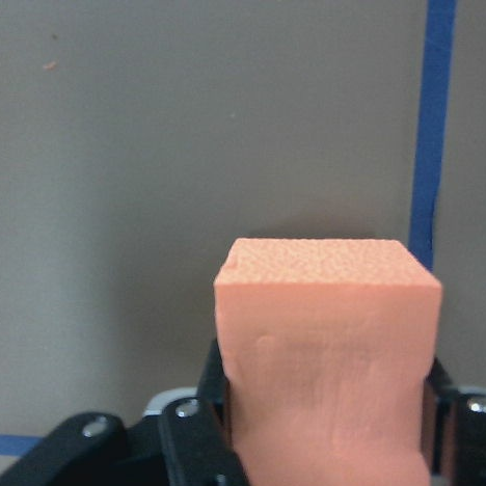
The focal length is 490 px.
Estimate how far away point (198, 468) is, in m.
0.08
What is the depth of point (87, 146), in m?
0.18
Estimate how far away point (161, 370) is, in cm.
20.1
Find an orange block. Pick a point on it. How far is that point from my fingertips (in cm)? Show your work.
Where the fingertips would meet: pixel (318, 365), depth ~ 15.9 cm
Orange block: pixel (327, 321), depth ~ 12.2 cm
Ahead = object depth - fingertip depth = 12.2 - 15.9 = -3.7 cm
Right of the fingertips ~ 0.0 cm
Down from the fingertips ~ -2.0 cm
Straight-line distance = sqrt(ahead**2 + right**2 + down**2) = sqrt((-3.7)**2 + 0.0**2 + (-2.0)**2) = 4.2 cm
